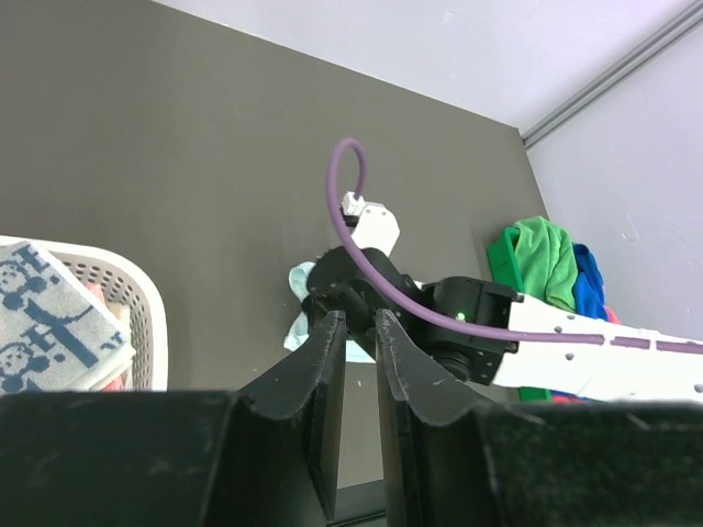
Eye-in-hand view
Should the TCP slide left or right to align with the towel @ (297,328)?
Left.

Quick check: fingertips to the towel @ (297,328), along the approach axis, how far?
20.2 cm.

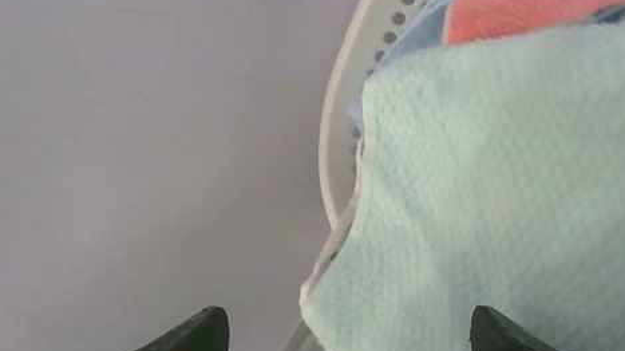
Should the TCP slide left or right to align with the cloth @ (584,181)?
Right.

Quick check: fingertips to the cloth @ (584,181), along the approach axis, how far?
2.0 cm.

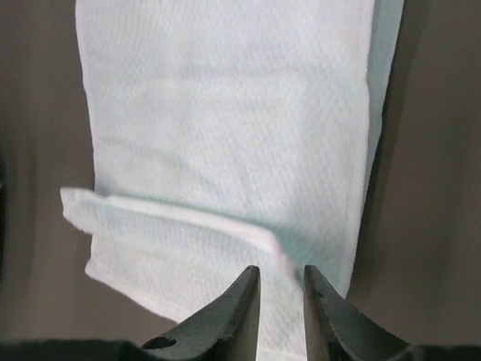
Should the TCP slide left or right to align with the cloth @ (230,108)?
Left.

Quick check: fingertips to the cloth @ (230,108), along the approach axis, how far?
12.2 cm.

